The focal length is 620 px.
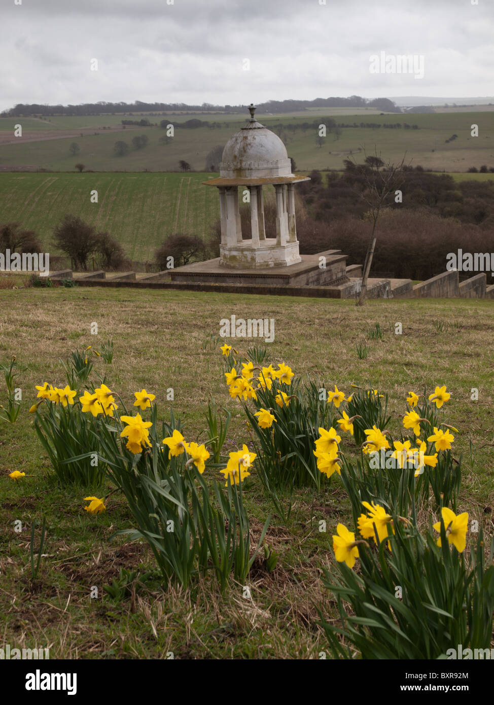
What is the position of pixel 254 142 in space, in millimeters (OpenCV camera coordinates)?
(249, -6651, 19766)

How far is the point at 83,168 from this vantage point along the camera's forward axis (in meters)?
79.0

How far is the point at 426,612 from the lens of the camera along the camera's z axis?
1857 mm

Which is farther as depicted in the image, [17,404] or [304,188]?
[304,188]

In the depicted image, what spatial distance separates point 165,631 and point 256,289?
15937 mm

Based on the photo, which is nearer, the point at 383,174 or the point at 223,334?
the point at 223,334

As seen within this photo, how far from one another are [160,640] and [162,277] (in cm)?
2054

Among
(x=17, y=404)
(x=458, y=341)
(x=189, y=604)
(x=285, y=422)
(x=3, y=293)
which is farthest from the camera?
(x=3, y=293)

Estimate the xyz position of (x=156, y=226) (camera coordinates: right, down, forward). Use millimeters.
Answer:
(-8089, -11325, 56000)

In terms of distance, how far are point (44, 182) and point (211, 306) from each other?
5944 centimetres

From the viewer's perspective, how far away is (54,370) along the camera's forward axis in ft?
22.0

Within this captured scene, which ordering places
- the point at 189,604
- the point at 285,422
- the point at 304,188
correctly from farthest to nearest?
1. the point at 304,188
2. the point at 285,422
3. the point at 189,604

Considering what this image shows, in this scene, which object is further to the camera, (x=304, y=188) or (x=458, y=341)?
(x=304, y=188)

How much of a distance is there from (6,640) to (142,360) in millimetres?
5013

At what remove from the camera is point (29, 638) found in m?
2.34

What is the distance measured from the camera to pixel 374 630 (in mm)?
1866

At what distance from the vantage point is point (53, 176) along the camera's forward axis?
6956cm

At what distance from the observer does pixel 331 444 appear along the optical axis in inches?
104

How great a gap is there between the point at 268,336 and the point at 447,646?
7249 millimetres

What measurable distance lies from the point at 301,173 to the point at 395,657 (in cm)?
7319

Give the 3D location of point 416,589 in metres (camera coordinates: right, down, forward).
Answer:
(0.50, 0.70, 1.85)

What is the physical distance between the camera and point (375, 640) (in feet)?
6.15

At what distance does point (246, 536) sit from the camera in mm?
2533
